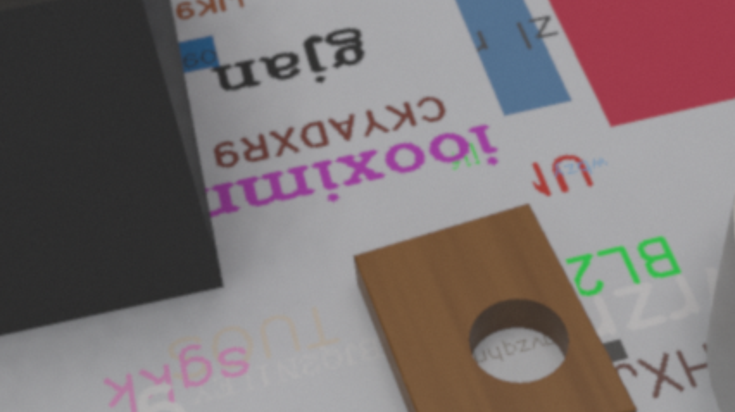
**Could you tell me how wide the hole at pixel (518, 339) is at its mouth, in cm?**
Around 2.2 centimeters.

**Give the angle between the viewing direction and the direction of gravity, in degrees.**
Around 40°.

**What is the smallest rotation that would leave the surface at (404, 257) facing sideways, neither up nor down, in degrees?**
Around 90°.

